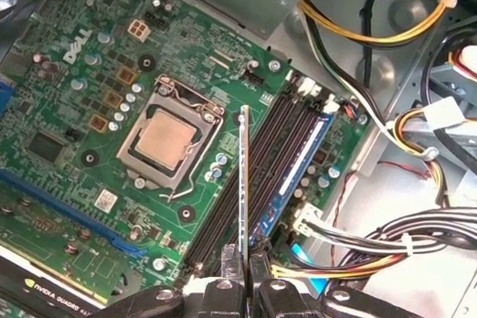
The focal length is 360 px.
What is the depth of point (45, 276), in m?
0.174
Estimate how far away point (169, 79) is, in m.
0.247
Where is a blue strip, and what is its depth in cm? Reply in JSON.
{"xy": [2, 174], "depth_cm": 23.1}
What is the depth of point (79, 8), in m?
0.247
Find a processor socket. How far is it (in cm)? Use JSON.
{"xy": [174, 127], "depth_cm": 24.4}
